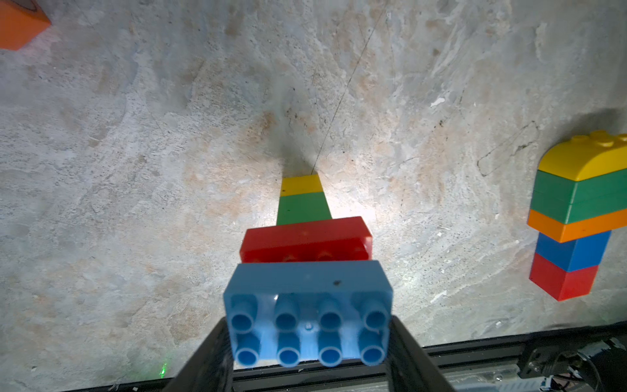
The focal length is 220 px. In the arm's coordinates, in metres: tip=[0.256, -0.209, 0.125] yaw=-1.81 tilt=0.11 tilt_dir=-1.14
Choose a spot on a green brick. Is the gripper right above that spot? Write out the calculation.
Green brick: at (303, 208)
Where the gripper would land: (309, 325)
Offset right in the picture ≈ 0.001 m
Offset up in the picture ≈ 0.023 m
Picture right, in the arm's axes = (cos(yaw), sin(yaw)) = (cos(-1.81), sin(-1.81)) = (-0.237, -0.972)
Picture up, in the arm's axes = (-sin(yaw), cos(yaw)) = (0.972, -0.237)
Move = offset right × picture right + offset up × picture up = 0.001 × (-0.237, -0.972) + 0.023 × (0.972, -0.237) = (0.022, -0.006) m
Goal = tip + move = (0.256, -0.209) + (0.022, -0.006) = (0.278, -0.215) m
Distance to move = √(0.022² + (-0.006)²) = 0.023 m
Lined up (within 0.02 m)? 0.023 ≥ 0.02, so no
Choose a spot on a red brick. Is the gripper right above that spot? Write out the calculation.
Red brick: at (305, 239)
Where the gripper would land: (309, 325)
Offset right in the picture ≈ 0.000 m
Offset up in the picture ≈ 0.025 m
Picture right, in the arm's axes = (cos(yaw), sin(yaw)) = (cos(-1.81), sin(-1.81)) = (-0.237, -0.972)
Picture up, in the arm's axes = (-sin(yaw), cos(yaw)) = (0.972, -0.237)
Move = offset right × picture right + offset up × picture up = 0.000 × (-0.237, -0.972) + 0.025 × (0.972, -0.237) = (0.024, -0.006) m
Goal = tip + move = (0.256, -0.209) + (0.024, -0.006) = (0.280, -0.215) m
Distance to move = √(0.024² + (-0.006)²) = 0.025 m
Lined up (within 0.02 m)? 0.025 ≥ 0.02, so no
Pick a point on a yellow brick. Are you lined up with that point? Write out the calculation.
Yellow brick: at (301, 185)
Where the gripper would land: (309, 325)
Offset right in the picture ≈ 0.002 m
Offset up in the picture ≈ 0.026 m
Picture right, in the arm's axes = (cos(yaw), sin(yaw)) = (cos(-1.81), sin(-1.81)) = (-0.237, -0.972)
Picture up, in the arm's axes = (-sin(yaw), cos(yaw)) = (0.972, -0.237)
Move = offset right × picture right + offset up × picture up = 0.002 × (-0.237, -0.972) + 0.026 × (0.972, -0.237) = (0.025, -0.008) m
Goal = tip + move = (0.256, -0.209) + (0.025, -0.008) = (0.281, -0.217) m
Distance to move = √(0.025² + (-0.008)²) = 0.026 m
Lined up (within 0.02 m)? 0.026 ≥ 0.02, so no
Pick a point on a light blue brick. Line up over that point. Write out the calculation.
Light blue brick: at (309, 295)
Where the gripper would land: (309, 325)
Offset right in the picture ≈ 0.000 m
Offset up in the picture ≈ 0.023 m
Picture right, in the arm's axes = (cos(yaw), sin(yaw)) = (cos(-1.81), sin(-1.81)) = (-0.237, -0.972)
Picture up, in the arm's axes = (-sin(yaw), cos(yaw)) = (0.972, -0.237)
Move = offset right × picture right + offset up × picture up = 0.000 × (-0.237, -0.972) + 0.023 × (0.972, -0.237) = (0.022, -0.005) m
Goal = tip + move = (0.256, -0.209) + (0.022, -0.005) = (0.278, -0.214) m
Distance to move = √(0.022² + (-0.005)²) = 0.023 m
Lined up before the move (within 0.02 m)? 0.023 ≥ 0.02, so no
